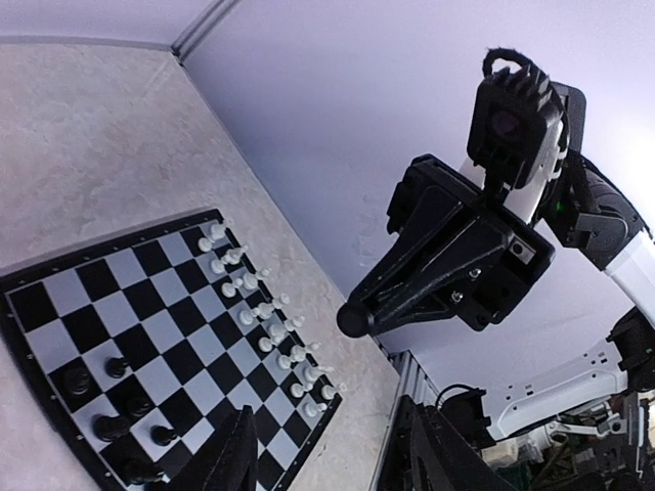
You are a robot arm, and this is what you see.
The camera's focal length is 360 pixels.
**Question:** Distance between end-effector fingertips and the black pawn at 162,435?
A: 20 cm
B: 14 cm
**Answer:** A: 20 cm

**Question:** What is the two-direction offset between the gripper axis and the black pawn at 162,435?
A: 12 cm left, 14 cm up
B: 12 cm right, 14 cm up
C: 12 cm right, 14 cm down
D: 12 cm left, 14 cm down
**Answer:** D: 12 cm left, 14 cm down

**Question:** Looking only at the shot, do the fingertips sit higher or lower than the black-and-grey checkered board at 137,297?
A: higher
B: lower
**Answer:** B: lower

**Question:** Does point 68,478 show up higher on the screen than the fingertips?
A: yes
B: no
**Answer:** B: no

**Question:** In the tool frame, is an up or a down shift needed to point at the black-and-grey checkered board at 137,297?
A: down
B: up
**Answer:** A: down

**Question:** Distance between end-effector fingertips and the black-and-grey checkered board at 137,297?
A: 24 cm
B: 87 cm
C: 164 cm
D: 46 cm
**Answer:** A: 24 cm

